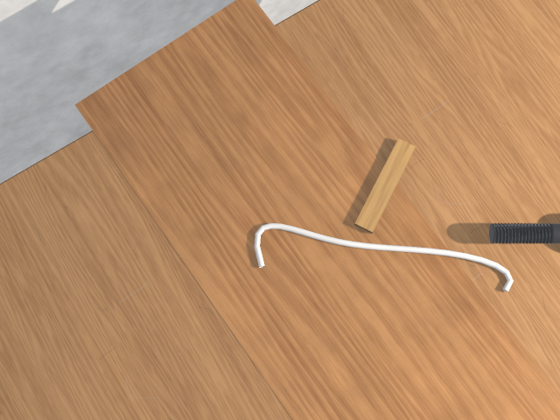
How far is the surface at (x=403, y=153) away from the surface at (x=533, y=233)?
0.145 metres
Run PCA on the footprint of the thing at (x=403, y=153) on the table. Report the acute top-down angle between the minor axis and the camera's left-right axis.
30 degrees
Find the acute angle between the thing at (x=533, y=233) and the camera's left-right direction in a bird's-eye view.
0 degrees
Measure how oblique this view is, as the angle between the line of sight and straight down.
13 degrees
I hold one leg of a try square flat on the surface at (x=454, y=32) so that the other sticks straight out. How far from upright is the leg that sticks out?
0 degrees
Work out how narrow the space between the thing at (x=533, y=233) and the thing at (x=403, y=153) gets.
0.097 metres
